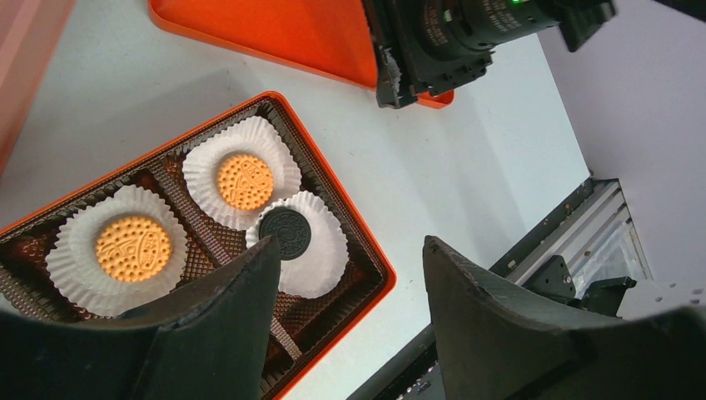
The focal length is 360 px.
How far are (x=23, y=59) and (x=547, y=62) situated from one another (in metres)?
0.666

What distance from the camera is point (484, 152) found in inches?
18.23

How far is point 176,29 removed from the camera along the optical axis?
0.968ft

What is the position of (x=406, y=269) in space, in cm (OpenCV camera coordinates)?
(5.7, 7.5, 39.4)

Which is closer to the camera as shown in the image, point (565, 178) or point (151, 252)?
point (151, 252)

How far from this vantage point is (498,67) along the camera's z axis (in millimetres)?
486

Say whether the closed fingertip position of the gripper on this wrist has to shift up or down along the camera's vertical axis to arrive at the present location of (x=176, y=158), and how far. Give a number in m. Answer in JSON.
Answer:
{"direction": "up", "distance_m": 0.050}

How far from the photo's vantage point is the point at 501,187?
18.65 inches

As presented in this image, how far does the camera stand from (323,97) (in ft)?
1.184

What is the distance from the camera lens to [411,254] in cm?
39.8

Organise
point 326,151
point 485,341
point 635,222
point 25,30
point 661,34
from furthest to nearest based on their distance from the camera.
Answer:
point 635,222, point 661,34, point 326,151, point 25,30, point 485,341

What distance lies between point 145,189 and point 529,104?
0.494m

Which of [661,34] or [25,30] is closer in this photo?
[25,30]

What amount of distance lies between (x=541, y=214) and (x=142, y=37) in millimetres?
517

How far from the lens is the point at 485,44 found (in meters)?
0.229

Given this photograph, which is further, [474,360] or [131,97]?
[131,97]

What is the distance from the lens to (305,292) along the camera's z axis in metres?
0.325

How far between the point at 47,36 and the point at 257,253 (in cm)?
26.7

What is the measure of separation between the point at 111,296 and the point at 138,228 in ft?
0.167

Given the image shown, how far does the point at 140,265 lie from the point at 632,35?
2.167 ft

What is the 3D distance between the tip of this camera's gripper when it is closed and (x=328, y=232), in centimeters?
18.3

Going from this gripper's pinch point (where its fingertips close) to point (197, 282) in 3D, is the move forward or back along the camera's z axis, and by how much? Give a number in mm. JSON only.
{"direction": "back", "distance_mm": 54}

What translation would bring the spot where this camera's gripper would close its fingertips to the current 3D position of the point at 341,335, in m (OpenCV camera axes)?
(-0.009, 0.091, 0.141)

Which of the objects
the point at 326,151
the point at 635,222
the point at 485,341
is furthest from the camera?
the point at 635,222

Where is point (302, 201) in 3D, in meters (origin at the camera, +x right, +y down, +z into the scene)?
(-0.047, 0.000, 0.322)

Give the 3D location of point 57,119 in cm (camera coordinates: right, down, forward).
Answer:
(-21.8, -6.0, 26.0)

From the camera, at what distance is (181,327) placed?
65 millimetres
